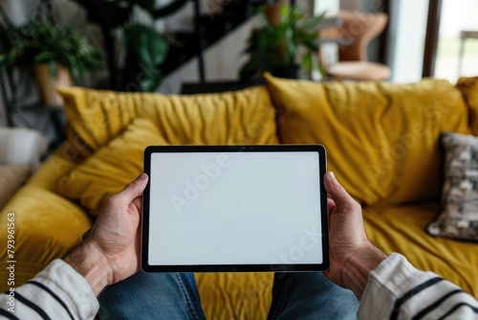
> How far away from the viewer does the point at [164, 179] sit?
79.0cm.
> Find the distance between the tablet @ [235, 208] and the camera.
78.0cm.
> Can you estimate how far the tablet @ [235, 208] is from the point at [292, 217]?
7.7cm.
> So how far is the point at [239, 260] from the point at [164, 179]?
14.9cm.
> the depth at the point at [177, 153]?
79.9cm.
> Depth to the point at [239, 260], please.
77.0cm.
